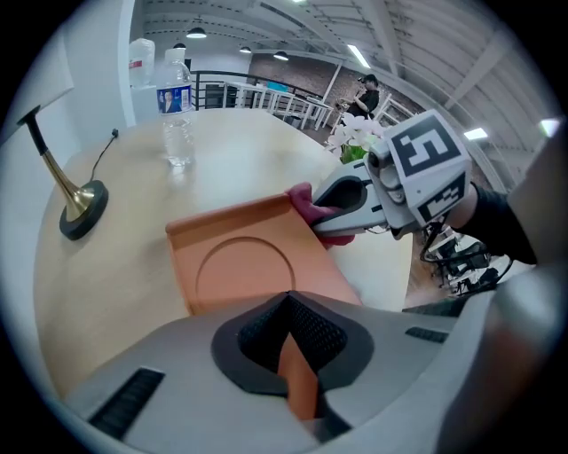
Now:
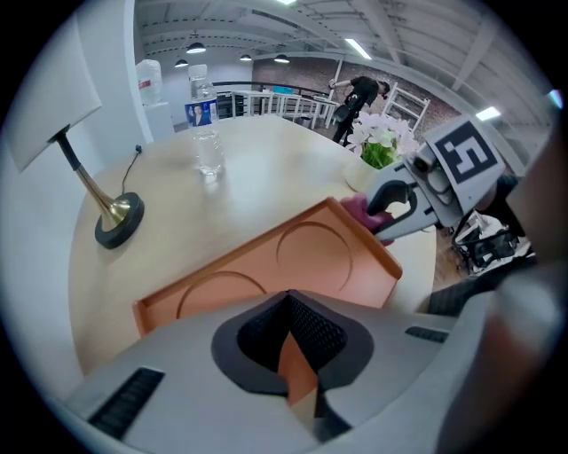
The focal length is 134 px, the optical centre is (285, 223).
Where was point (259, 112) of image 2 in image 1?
[250, 106]
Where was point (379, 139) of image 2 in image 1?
[360, 142]
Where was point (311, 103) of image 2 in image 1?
[303, 103]
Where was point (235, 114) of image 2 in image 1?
[225, 105]
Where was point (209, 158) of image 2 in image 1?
[176, 148]
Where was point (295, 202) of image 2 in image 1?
hidden
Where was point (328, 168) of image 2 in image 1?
[307, 168]
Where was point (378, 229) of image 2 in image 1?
moved
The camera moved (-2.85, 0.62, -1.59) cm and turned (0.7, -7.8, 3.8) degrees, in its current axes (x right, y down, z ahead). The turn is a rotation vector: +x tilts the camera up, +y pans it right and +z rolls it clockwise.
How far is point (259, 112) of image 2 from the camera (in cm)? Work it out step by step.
In image 1: (250, 106)
Lens distortion: too large to triangulate
Depth by eye ≈ 281.7 cm
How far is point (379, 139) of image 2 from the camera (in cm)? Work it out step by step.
In image 1: (360, 142)
Lens distortion: too large to triangulate
Depth by eye ≈ 22.0 cm
